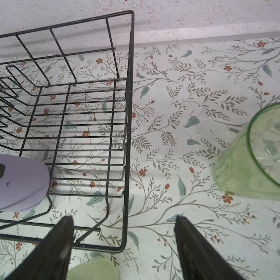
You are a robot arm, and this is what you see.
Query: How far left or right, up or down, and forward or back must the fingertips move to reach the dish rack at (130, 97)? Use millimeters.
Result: Right 10 millimetres / up 38 millimetres / forward 145 millimetres.
